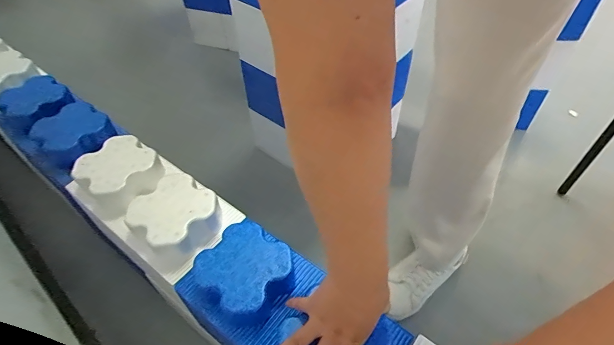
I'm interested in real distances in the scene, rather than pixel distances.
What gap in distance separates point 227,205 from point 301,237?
1.351 feet

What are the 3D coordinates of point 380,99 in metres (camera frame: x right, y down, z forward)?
(0.053, -0.052, 0.271)

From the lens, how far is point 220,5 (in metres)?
1.493

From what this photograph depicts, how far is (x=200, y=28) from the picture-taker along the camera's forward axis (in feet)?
4.828

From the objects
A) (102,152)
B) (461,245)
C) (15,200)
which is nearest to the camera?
(102,152)

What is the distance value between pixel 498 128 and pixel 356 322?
0.341 m

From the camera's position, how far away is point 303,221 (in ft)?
3.278

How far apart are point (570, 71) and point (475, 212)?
0.404 meters

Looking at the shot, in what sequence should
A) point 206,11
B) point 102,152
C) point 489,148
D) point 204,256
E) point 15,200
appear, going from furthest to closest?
point 206,11 → point 15,200 → point 102,152 → point 489,148 → point 204,256

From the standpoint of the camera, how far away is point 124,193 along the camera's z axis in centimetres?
60.5

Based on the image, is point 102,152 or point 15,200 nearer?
point 102,152

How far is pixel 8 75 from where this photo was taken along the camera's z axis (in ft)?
2.543

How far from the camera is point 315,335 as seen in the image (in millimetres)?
423

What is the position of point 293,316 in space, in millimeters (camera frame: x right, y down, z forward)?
(-17, 176, 461)

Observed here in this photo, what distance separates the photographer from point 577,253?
2.860 feet

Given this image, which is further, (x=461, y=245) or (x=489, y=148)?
(x=461, y=245)

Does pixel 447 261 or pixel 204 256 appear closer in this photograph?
pixel 204 256

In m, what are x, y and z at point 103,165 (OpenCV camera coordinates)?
(-0.335, -0.011, 0.621)

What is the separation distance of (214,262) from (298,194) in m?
0.543

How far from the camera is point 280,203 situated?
1.007 m

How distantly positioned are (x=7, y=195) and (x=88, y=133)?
0.398 metres

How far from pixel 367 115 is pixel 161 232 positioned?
0.382 meters

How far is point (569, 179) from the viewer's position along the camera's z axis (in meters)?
0.976
